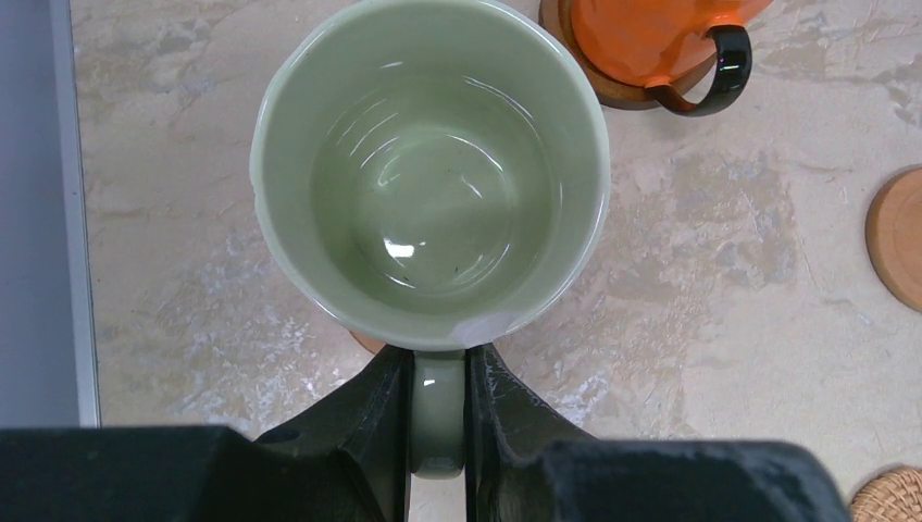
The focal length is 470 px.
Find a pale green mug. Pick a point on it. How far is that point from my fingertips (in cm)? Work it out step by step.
Where the fingertips would meet: pixel (443, 344), depth ≈ 14.8 cm
Pale green mug: pixel (430, 163), depth ≈ 15.0 cm
Ahead = object depth − fingertip depth = 15.0 − 14.8 = 0.2 cm
Right of the fingertips ≈ -0.4 cm
Down from the fingertips ≈ -5.8 cm
Total distance = √(ahead² + right² + down²) = √(0.2² + (-0.4)² + (-5.8)²) = 5.8 cm
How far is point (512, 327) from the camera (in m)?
0.117
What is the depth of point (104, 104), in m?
0.254
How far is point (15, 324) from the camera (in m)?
0.236
